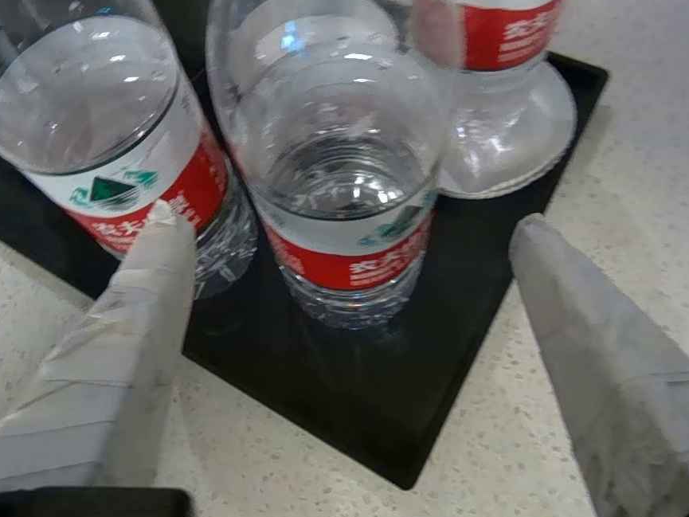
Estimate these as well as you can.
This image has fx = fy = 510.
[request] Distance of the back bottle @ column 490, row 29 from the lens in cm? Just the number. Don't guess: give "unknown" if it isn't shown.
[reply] 20.8
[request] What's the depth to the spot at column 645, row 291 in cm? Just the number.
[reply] 25.0
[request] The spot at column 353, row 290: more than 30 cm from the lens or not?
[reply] nope
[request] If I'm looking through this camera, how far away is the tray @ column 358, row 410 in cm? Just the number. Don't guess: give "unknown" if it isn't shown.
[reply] 23.4
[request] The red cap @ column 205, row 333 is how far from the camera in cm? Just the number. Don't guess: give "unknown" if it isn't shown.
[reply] unknown
